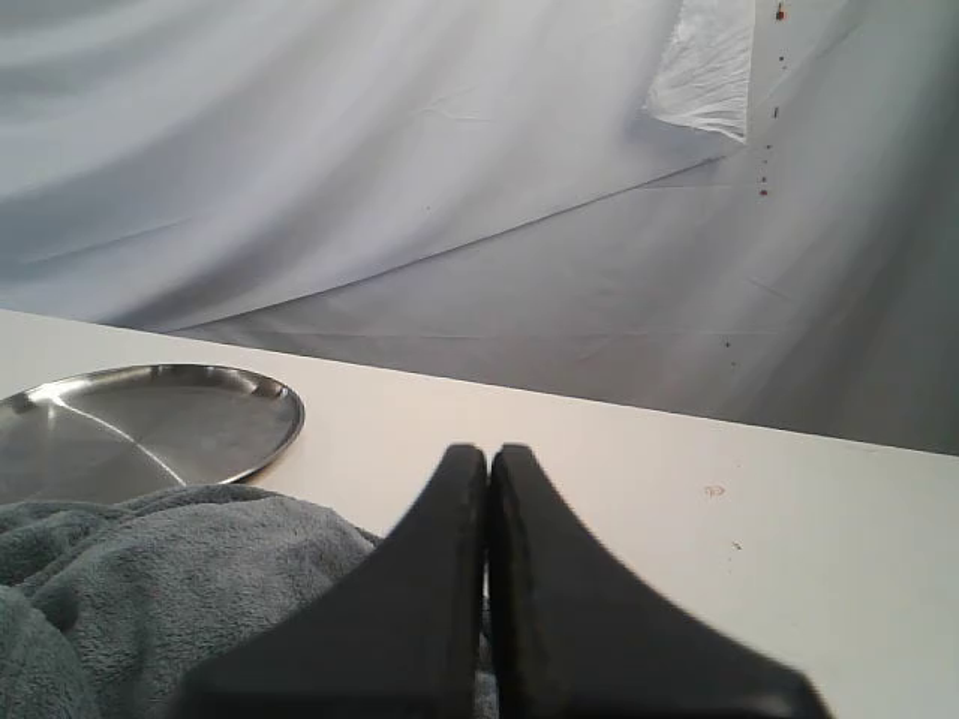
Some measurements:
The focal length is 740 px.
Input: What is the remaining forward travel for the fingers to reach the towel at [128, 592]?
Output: Approx. 14.1 cm.
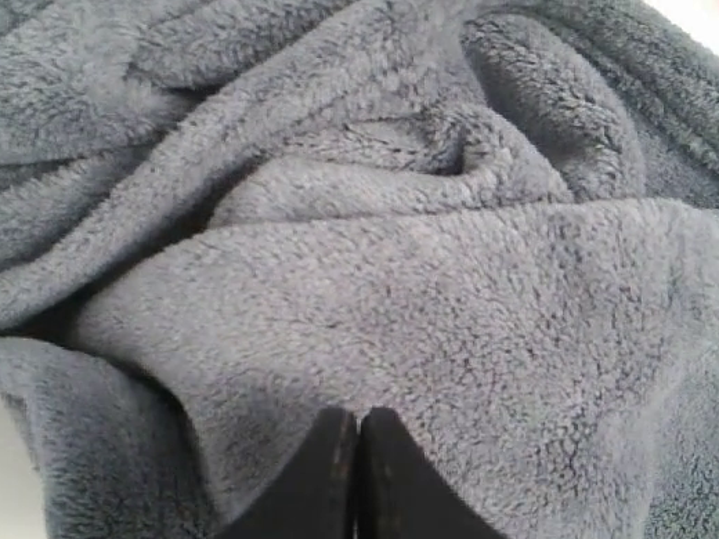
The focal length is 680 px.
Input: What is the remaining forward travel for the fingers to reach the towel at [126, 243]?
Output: Approx. 6.2 cm.
